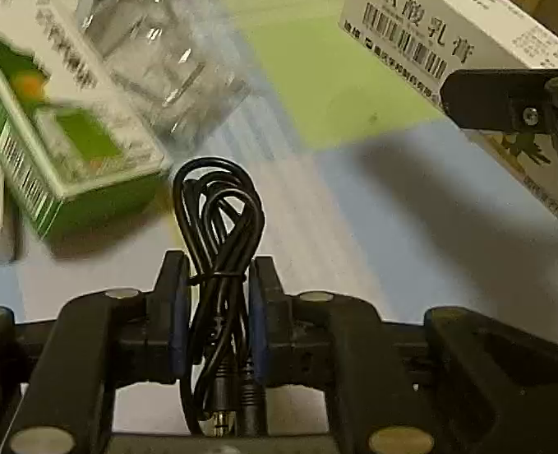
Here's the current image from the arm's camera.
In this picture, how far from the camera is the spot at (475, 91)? 17.4 cm
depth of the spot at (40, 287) 23.7 cm
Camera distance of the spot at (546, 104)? 15.0 cm
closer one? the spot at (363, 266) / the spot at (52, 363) the spot at (52, 363)
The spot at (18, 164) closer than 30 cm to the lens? yes
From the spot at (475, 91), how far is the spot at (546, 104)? 2.8 cm
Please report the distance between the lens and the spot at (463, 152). 31.9 cm
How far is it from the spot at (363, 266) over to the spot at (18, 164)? 15.1 cm
